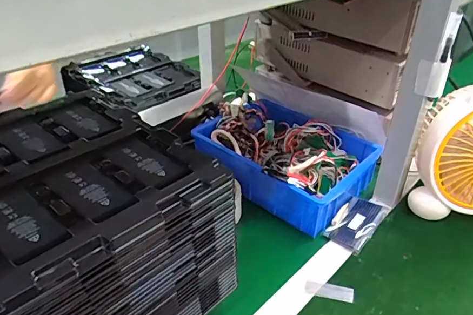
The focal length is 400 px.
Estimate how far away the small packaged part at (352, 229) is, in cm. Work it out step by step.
Edge pixels: (372, 201), (340, 245)
Real span: about 8.8 cm
Span in pixels = sqrt((372 - 340)^2 + (245 - 201)^2) = 54 px
Depth = focal length * real span / span in pixels = 400 * 8.8 / 54 = 65.2 cm
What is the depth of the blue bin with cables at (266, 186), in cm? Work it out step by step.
Edge pixels: (206, 121), (357, 196)
Real span: about 30.4 cm
Span in pixels = sqrt((357 - 206)^2 + (196 - 121)^2) = 169 px
Depth = focal length * real span / span in pixels = 400 * 30.4 / 169 = 72.0 cm
